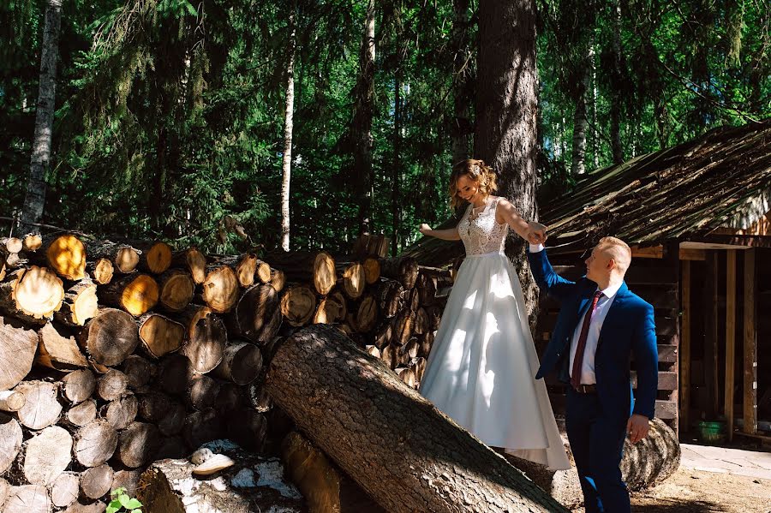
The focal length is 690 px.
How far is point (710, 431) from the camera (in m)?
8.672
